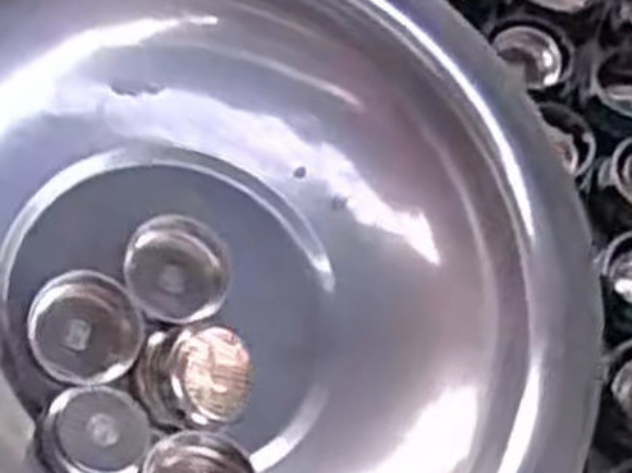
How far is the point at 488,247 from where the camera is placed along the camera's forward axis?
468 millimetres

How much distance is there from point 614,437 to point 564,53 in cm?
26.6

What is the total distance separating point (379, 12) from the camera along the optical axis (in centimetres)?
50.8

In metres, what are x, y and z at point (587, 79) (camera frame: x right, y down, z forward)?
(0.172, -0.099, 0.788)

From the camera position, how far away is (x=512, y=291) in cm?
46.1

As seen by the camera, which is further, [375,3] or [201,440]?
[375,3]

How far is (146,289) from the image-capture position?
495 mm

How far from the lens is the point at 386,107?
0.490 m

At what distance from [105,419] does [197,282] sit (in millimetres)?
77

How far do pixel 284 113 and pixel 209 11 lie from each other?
0.169ft

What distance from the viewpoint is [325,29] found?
0.501 meters

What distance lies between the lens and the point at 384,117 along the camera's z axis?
490 millimetres

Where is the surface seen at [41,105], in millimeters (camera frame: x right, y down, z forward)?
(-111, -53, 477)

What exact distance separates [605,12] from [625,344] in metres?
0.279

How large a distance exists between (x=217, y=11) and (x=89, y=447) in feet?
0.609

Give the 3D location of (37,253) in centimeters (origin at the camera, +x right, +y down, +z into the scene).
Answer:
(-11.9, 0.7, 49.7)

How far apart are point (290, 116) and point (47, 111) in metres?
0.100

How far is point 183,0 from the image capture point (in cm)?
49.0

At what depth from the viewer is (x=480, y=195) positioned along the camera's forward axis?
1.562ft
